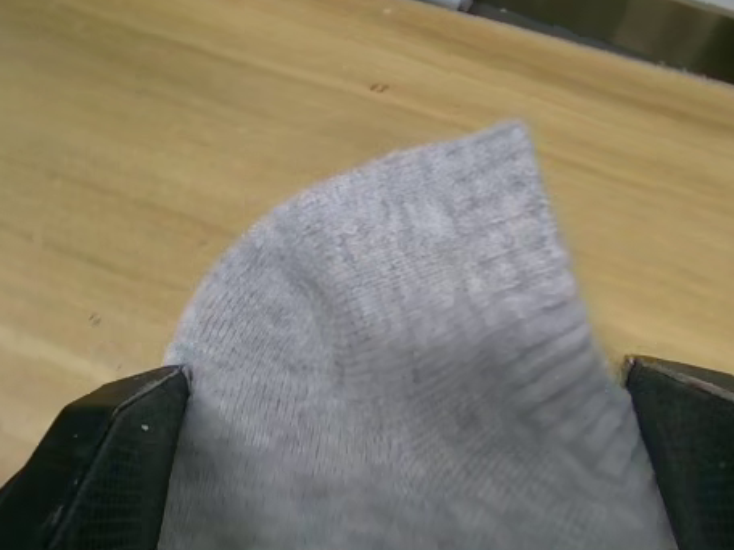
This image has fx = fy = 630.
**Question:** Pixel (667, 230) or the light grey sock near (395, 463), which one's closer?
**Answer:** The light grey sock near (395, 463).

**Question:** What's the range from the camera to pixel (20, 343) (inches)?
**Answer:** 4.5 inches.

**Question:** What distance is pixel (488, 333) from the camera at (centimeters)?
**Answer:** 9.9 centimeters.

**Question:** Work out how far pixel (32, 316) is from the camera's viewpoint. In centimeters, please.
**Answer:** 11.7 centimeters.

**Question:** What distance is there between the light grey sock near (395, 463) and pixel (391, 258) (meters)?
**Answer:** 0.034 meters.

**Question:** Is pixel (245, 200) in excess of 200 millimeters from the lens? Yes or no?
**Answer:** No.

